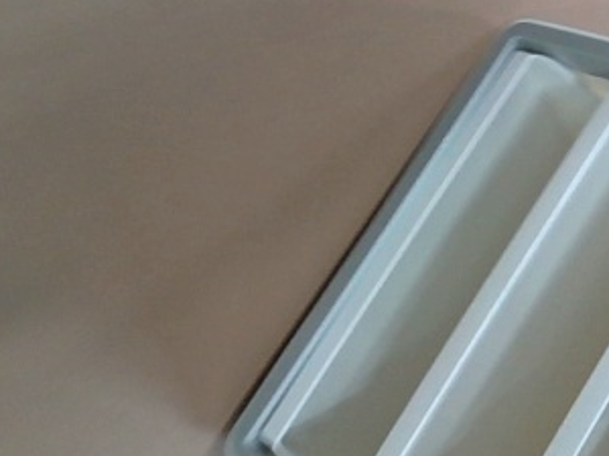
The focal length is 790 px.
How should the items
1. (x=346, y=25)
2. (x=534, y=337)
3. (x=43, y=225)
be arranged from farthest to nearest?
(x=534, y=337)
(x=346, y=25)
(x=43, y=225)

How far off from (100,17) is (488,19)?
21.9 centimetres

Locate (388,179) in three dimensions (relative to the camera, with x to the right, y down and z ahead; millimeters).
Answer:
(46, -26, 418)

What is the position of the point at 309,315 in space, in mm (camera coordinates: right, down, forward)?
(4, 45, 412)

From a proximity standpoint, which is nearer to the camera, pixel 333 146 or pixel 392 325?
pixel 333 146

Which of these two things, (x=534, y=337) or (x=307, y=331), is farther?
(x=307, y=331)

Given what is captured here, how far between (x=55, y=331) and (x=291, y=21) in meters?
0.159

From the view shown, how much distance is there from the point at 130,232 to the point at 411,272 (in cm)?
15.2

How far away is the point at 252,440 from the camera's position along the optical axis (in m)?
0.402

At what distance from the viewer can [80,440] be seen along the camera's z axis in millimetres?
356

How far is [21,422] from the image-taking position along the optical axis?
333mm

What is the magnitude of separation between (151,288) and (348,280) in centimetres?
10.5

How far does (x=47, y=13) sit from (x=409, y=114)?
7.62 inches

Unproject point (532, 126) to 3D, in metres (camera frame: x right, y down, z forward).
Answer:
(0.125, -0.056, 0.419)

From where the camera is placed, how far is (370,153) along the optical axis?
1.318 feet

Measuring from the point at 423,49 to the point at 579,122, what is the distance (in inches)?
3.78

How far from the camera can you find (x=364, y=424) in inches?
16.07

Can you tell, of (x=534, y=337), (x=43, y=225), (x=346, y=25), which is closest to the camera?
(x=43, y=225)

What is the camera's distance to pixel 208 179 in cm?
34.4

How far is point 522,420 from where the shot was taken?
1.223 feet

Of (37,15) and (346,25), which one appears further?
(346,25)

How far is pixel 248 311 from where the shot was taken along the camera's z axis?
0.390m

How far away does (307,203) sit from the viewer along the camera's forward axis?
0.387m
